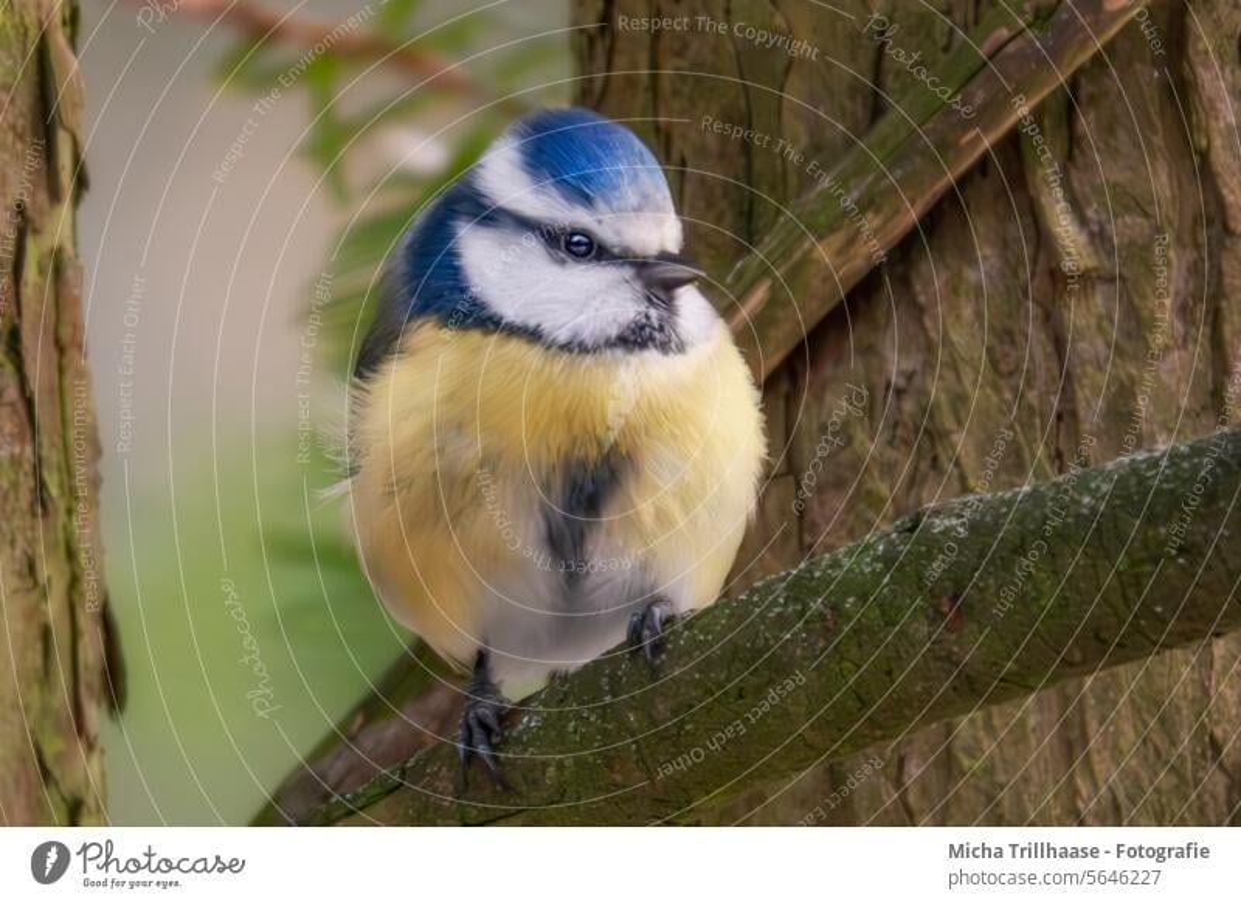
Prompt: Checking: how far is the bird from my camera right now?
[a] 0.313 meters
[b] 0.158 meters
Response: [a]

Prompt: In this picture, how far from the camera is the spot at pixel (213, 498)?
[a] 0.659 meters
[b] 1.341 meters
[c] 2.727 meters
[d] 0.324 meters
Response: [d]

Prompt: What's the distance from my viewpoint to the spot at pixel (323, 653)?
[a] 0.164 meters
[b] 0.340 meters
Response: [b]

